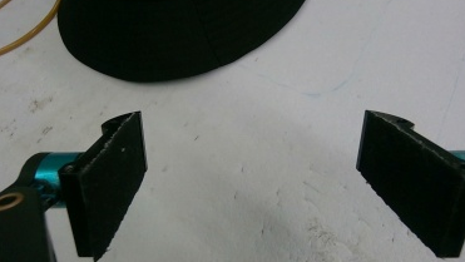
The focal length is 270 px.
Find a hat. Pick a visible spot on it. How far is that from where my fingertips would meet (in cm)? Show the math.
Where the fingertips would meet: at (244, 132), depth ≈ 11.2 cm
Hat: at (161, 19), depth ≈ 22.8 cm
Forward = object depth − fingertip depth = 22.8 − 11.2 = 11.6 cm
Right of the fingertips ≈ -6.0 cm
Down from the fingertips ≈ -8.6 cm
Distance = √(forward² + right² + down²) = √(11.6² + (-6.0)² + (-8.6)²) = 15.6 cm
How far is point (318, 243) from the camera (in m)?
0.161
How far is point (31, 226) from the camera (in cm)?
5.1
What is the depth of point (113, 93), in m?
0.232
